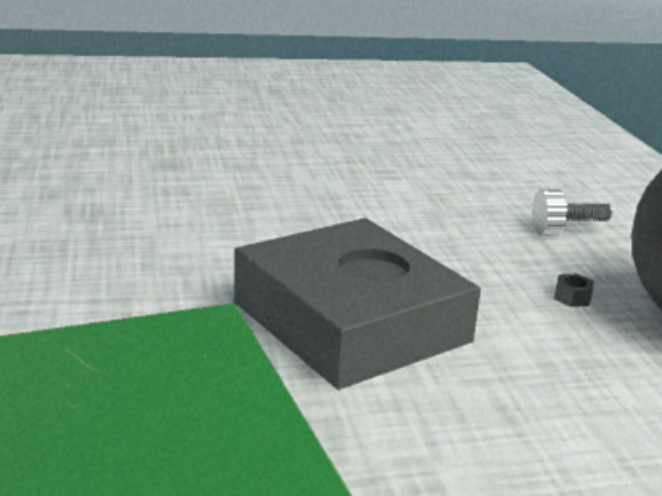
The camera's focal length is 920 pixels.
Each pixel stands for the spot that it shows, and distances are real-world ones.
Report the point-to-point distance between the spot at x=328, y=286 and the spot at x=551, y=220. 123 mm
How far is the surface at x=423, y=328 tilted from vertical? 0 degrees
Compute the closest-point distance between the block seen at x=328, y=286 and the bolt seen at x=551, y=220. 77 mm
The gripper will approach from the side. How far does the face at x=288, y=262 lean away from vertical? 90 degrees
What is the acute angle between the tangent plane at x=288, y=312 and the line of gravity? 0 degrees
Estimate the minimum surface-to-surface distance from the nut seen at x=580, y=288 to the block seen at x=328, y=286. 45 mm
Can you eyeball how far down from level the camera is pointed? 25 degrees
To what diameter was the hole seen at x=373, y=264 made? 23 mm
